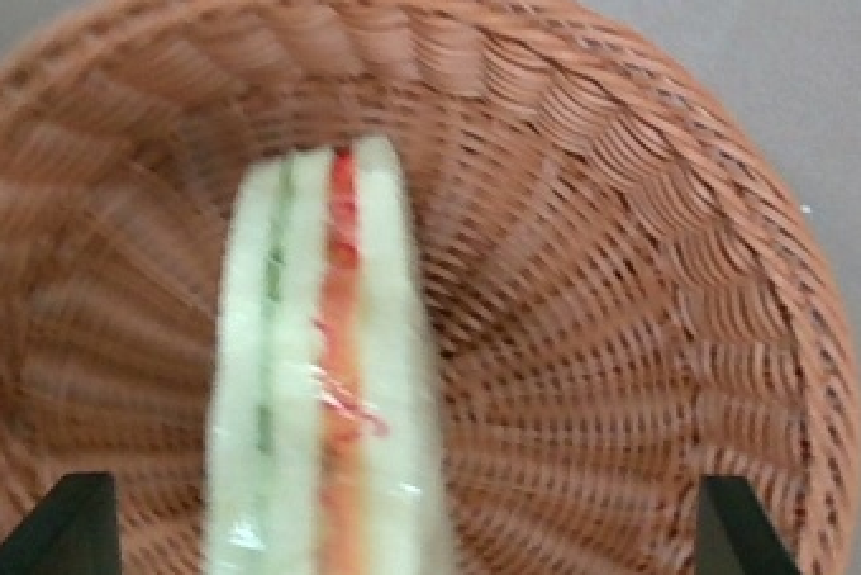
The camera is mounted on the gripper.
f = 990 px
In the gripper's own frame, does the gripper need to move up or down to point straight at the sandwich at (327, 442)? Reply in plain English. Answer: The gripper should go down.
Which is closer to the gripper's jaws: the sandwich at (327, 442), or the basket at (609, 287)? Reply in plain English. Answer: It would be the sandwich.
